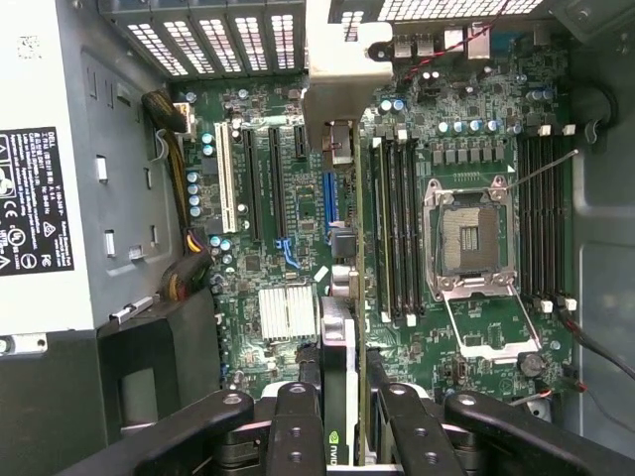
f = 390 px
Query: Need to know the nearer one: the spot at (567,438) or the spot at (421,86).
Result: The spot at (567,438).
Query: Estimate the camera's range to the empty CPU socket at (472,234).
Result: Approx. 328 millimetres.
Query: Determine whether the gpu at (337,381) is positioned at a distance of less than 70 millimetres from the camera.
Result: No.
Query: Let me know the depth of the spot at (580,195).
Result: Approx. 326 millimetres.
Query: What's the difference between how far the spot at (542,27) is and how far the spot at (110,256) is from the camera?
Result: Approx. 94 millimetres.
Query: What's the camera's distance to the spot at (484,277)?
Result: Approx. 330 millimetres.
Query: For this image, determine the depth of the spot at (419,359).
Result: Approx. 336 millimetres.
Query: Work out how far the gpu at (337,381) is from the empty CPU socket at (472,234).
Result: Approx. 242 millimetres.
